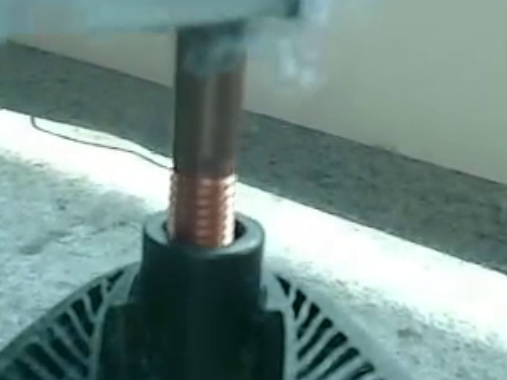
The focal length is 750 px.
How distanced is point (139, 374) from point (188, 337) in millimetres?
10

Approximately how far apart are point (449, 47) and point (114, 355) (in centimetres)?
40.8

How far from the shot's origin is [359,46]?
1.659 feet

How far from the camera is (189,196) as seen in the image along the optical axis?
109mm

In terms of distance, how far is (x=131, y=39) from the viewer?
0.60 m

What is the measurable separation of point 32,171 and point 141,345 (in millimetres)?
367

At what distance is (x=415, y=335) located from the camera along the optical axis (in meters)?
0.35

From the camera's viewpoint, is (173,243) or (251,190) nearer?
(173,243)

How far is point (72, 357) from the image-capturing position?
103mm

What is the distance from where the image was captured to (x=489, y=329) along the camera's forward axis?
36.0 centimetres

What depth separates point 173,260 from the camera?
111 mm

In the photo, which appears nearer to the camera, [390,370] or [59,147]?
[390,370]

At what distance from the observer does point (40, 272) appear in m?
0.37

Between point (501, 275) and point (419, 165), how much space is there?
4.89 inches

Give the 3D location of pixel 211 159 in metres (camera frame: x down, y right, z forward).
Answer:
(-0.004, -0.006, 0.107)

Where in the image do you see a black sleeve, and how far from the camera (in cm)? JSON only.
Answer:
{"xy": [196, 332], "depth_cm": 11.4}

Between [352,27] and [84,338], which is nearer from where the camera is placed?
[84,338]

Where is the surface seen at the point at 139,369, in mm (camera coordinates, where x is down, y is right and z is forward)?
(27, -17, 117)
